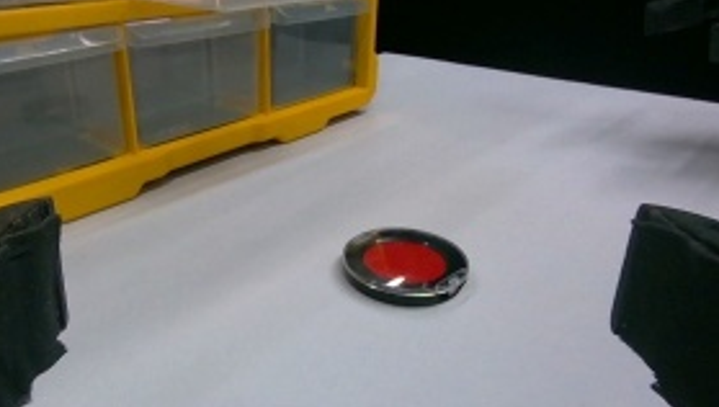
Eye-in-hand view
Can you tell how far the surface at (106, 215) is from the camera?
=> The surface at (106, 215) sits about 12.7 inches away.
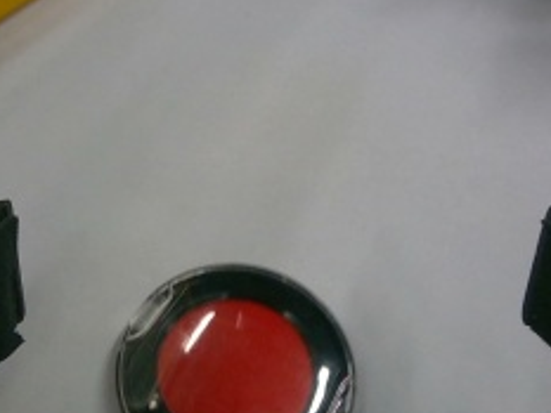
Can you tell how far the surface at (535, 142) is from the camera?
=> The surface at (535, 142) sits about 8.8 inches away.
